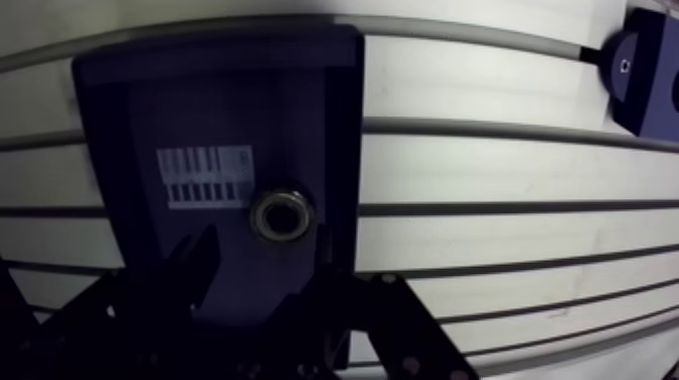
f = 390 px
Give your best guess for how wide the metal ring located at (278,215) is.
The physical width of the metal ring located at (278,215) comes out to 32 mm.

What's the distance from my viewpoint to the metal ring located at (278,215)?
From where the picture was taken, the metal ring located at (278,215) is about 199 mm away.

